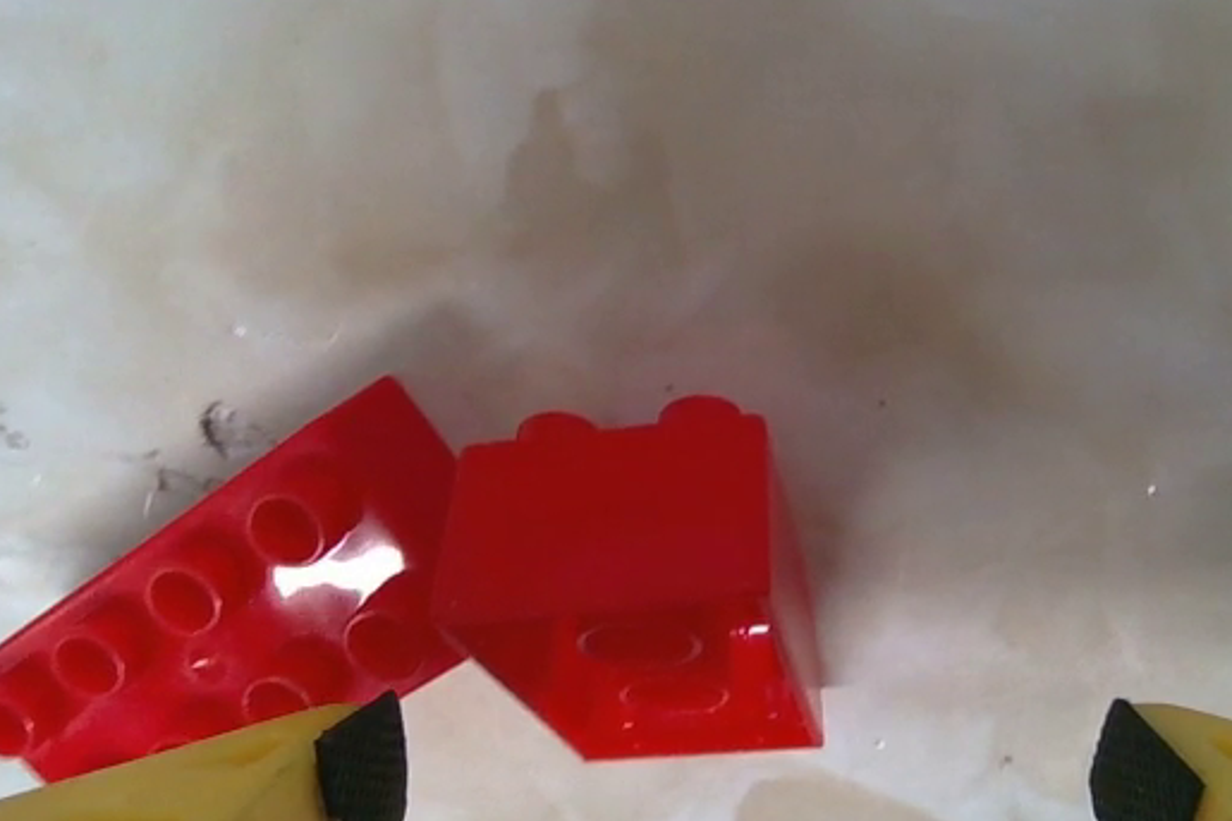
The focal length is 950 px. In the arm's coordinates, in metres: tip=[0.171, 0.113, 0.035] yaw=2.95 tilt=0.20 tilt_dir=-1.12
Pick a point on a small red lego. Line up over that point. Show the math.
Small red lego: at (632, 590)
Where the gripper would land: (754, 699)
Gap right in the image ≈ -0.010 m
Gap up in the image ≈ 0.017 m
Image right, in the arm's axes = (cos(yaw), sin(yaw)) = (cos(2.95), sin(2.95)) = (-0.982, 0.190)
Image up, in the arm's axes = (-sin(yaw), cos(yaw)) = (-0.190, -0.982)
Move = gap right × image right + gap up × image up = -0.010 × (-0.982, 0.190) + 0.017 × (-0.190, -0.982) = (0.007, -0.019) m
New position = tip + move = (0.171, 0.113) + (0.007, -0.019) = (0.178, 0.094) m
Length of the move = √(0.007² + (-0.019)²) = 0.02025 m
Already lined up (within 0.02 m)? 0.02025 ≥ 0.02, so no
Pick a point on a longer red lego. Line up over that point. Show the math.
Longer red lego: at (204, 611)
Where the gripper would land: (754, 699)
Gap right in the image ≈ -0.063 m
Gap up in the image ≈ 0.006 m
Image right, in the arm's axes = (cos(yaw), sin(yaw)) = (cos(2.95), sin(2.95)) = (-0.982, 0.190)
Image up, in the arm's axes = (-sin(yaw), cos(yaw)) = (-0.190, -0.982)
Move = gap right × image right + gap up × image up = -0.063 × (-0.982, 0.190) + 0.006 × (-0.190, -0.982) = (0.061, -0.018) m
New position = tip + move = (0.171, 0.113) + (0.061, -0.018) = (0.232, 0.095) m
Length of the move = √(0.061² + (-0.018)²) = 0.064 m
Already lined up (within 0.02 m)? 0.064 ≥ 0.02, so no
